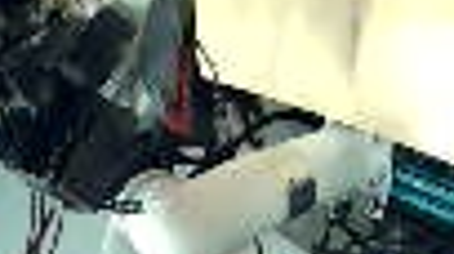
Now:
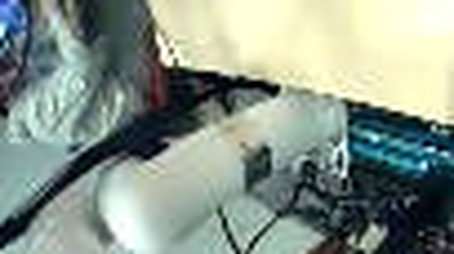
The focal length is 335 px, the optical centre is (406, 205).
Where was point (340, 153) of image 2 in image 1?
[378, 195]
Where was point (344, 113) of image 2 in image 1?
[389, 156]
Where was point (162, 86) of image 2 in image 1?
[188, 98]
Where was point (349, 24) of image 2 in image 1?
[417, 72]
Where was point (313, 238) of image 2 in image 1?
out of view
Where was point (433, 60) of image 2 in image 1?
out of view
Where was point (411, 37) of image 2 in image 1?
out of view
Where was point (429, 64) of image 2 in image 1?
out of view
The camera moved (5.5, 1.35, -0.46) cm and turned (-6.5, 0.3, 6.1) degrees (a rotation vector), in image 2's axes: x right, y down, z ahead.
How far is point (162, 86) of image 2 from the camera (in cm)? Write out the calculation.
In image 1: (188, 98)
Lens distortion: too large to triangulate
Depth by eye ~ 121.2 cm
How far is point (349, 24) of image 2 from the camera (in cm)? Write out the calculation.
In image 1: (417, 72)
Lens distortion: too large to triangulate
Depth by eye ~ 33.4 cm
